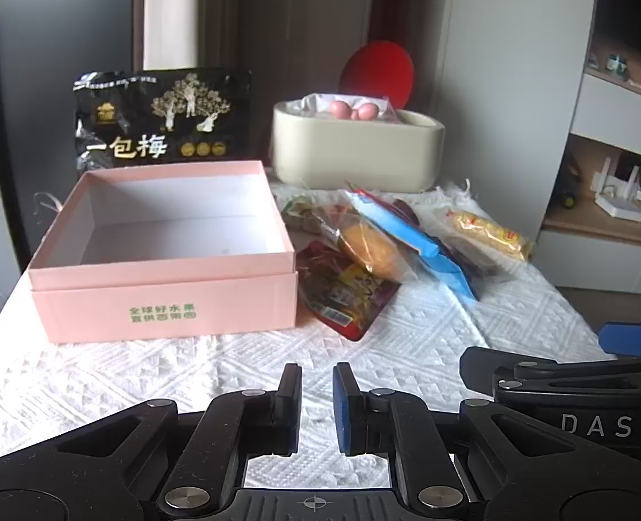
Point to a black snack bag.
<160, 125>
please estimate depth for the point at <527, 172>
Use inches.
Roughly 46.0 in.
